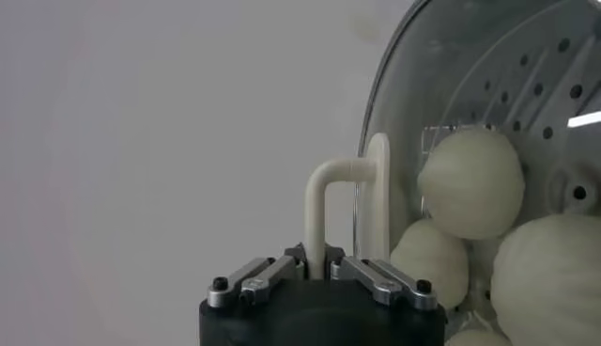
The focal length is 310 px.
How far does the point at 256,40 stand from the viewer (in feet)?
1.748

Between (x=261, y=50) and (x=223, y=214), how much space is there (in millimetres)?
286

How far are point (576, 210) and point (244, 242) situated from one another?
0.413 m

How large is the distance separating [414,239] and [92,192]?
0.481 metres

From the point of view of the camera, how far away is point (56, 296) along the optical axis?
0.462 meters

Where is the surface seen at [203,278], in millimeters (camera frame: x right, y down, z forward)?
(-152, 157, 482)

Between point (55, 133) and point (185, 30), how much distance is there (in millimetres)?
268

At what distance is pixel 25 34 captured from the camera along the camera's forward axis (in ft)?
1.646

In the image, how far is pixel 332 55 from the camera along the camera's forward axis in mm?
543

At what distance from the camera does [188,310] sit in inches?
18.67

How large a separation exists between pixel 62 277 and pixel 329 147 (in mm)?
461

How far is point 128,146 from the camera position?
19.58 inches

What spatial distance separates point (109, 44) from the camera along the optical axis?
0.512 meters

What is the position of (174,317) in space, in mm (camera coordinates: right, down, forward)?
(-193, 212, 471)

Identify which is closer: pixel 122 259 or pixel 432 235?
pixel 432 235

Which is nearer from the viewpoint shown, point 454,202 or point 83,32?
point 454,202

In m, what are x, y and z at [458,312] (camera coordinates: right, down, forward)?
(0.131, 0.111, 0.254)

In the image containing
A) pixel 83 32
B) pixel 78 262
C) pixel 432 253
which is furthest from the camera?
pixel 83 32

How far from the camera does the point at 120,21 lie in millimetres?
518

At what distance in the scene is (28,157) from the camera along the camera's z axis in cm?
48.2

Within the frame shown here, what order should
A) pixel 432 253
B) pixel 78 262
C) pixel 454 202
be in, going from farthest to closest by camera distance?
pixel 78 262 → pixel 432 253 → pixel 454 202

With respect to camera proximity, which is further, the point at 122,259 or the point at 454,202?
the point at 122,259

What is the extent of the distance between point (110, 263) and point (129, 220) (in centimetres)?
7.0
